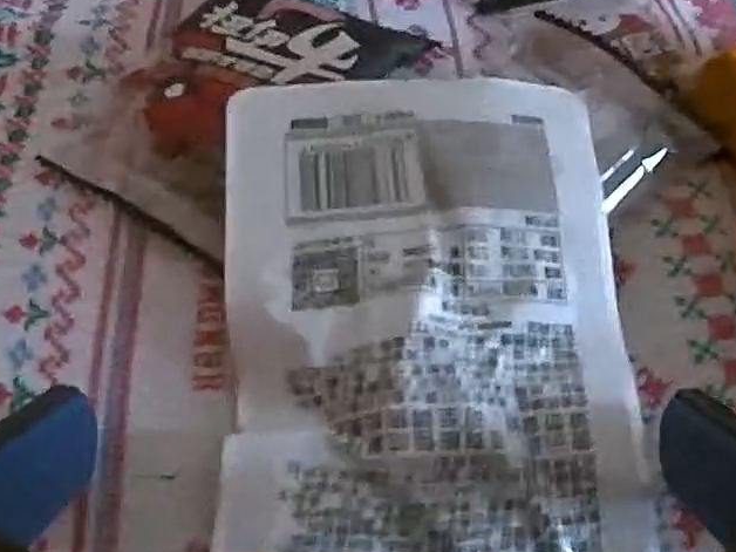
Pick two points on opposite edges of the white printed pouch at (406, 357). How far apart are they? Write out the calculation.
Physical span: about 7.2 cm
Endpoints: (232, 361), (626, 354)
Span in pixels = sqrt((626 - 232)^2 + (361 - 354)^2) = 394 px
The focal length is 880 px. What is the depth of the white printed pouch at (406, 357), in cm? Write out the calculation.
Distance = focal length * physical span / span in pixels = 880 * 7.2 / 394 = 16.1 cm
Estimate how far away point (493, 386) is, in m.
0.15
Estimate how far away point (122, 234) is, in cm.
18.5
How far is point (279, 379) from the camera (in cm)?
15.5
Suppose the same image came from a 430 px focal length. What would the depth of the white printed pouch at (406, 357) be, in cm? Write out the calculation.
Distance = focal length * physical span / span in pixels = 430 * 7.2 / 394 = 7.9 cm
